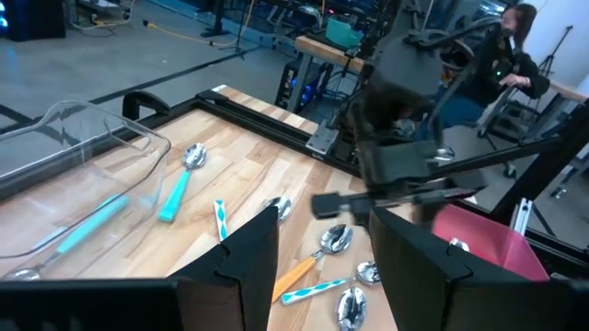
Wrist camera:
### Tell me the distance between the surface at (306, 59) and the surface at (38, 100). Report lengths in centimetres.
As the crow flies, the surface at (306, 59) to the surface at (38, 100) is 178.3 cm.

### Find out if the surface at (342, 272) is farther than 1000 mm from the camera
no

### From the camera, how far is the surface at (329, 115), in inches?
Along the camera's viewing axis, the surface at (329, 115) is 108.2 in out.

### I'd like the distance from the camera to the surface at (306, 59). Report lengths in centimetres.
Measured from the camera, the surface at (306, 59) is 196.3 cm away.

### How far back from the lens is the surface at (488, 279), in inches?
The distance from the camera to the surface at (488, 279) is 2.3 in.

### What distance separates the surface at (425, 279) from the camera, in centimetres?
The distance between the lens and the surface at (425, 279) is 6.8 cm.

